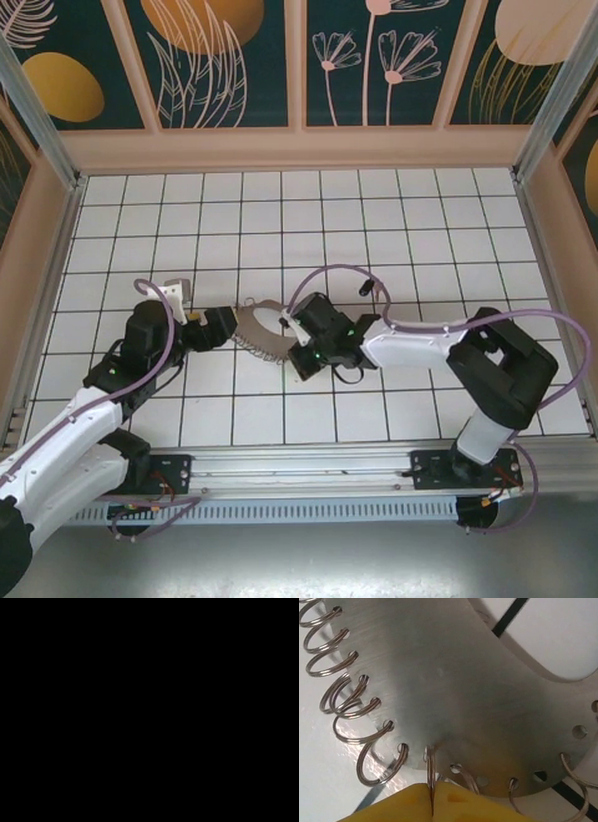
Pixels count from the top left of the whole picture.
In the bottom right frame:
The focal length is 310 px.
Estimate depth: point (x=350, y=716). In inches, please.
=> 4.7 in, roughly.
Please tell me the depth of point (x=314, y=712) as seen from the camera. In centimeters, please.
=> 12.9 cm, roughly.
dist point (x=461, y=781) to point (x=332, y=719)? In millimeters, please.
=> I get 59 mm.
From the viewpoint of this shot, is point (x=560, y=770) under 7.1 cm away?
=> No.
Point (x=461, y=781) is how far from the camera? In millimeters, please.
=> It's about 111 mm away.
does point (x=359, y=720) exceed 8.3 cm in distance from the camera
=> Yes.
